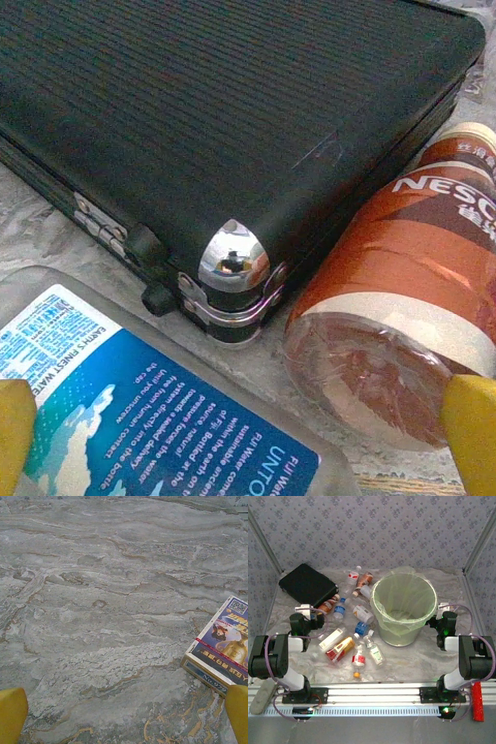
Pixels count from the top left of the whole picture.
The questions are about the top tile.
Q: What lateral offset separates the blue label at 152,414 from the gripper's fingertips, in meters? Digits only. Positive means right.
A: -0.020
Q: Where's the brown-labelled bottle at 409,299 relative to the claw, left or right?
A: right
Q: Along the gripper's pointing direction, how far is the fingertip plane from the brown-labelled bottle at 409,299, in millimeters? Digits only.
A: 19
